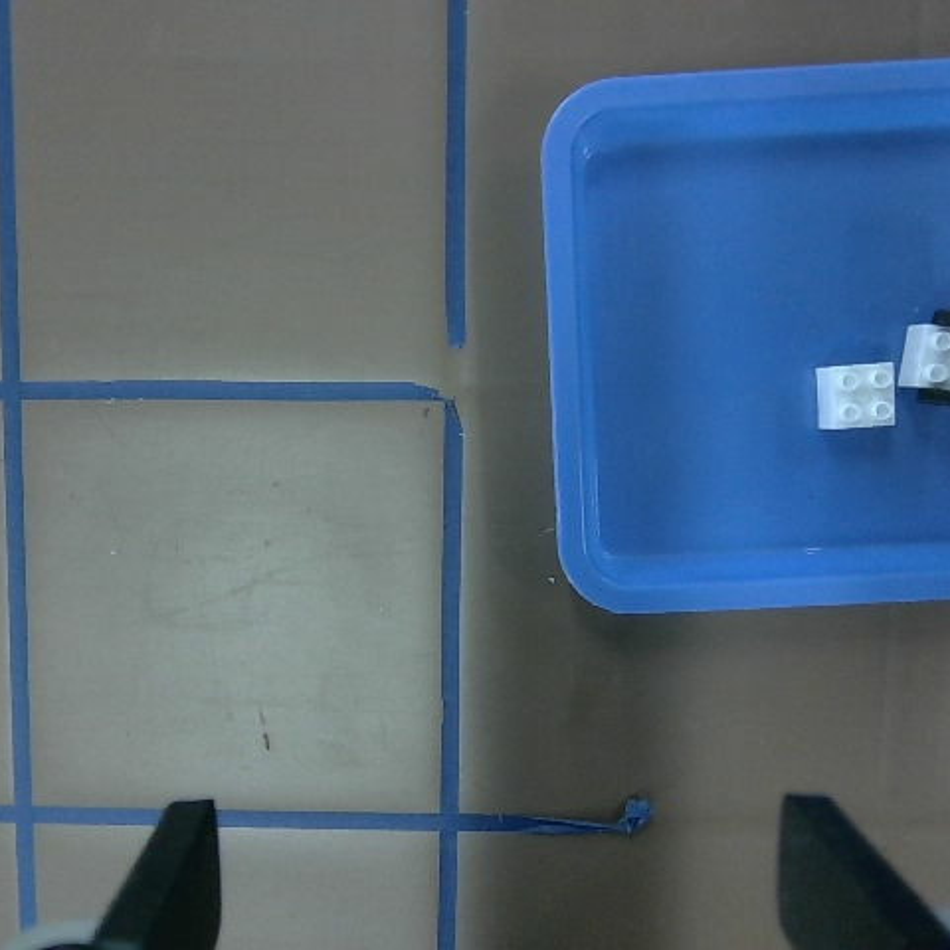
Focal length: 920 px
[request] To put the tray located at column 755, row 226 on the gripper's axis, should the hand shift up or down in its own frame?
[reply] up
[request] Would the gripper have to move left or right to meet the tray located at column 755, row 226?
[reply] right
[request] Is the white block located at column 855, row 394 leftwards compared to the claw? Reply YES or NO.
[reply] NO
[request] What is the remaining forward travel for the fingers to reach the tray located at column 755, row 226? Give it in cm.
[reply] 33.7 cm
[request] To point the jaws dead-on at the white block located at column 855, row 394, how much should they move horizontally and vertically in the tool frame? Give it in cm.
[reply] 20.4 cm to the right, then 6.7 cm up
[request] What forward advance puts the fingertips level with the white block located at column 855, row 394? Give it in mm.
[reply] 315 mm
